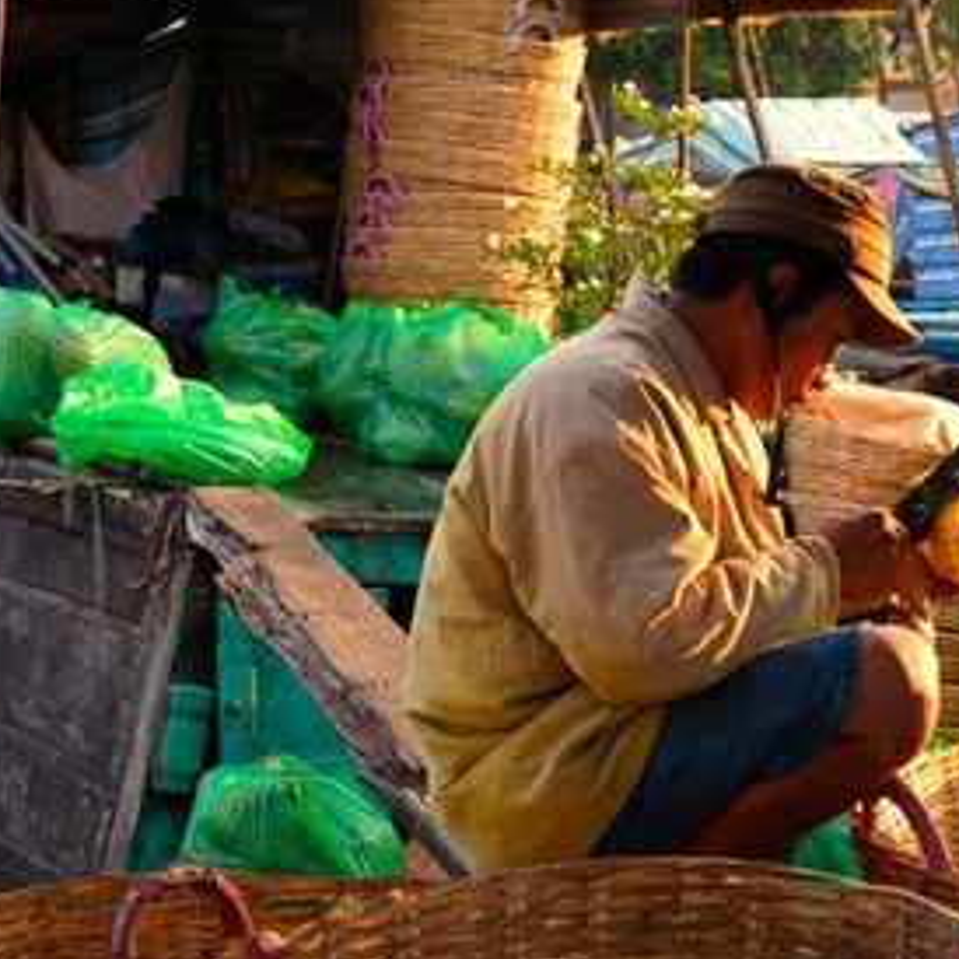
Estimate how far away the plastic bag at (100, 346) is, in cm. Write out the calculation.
Edge pixels: (50, 355), (169, 355)
Actual size ≈ 35.8 cm
Size in the image = 169 − 50 = 119 px
Focal length ≈ 2010 px
Depth = focal length × actual size / size in the image = 2010 × 35.8 / 119 = 604.7 cm
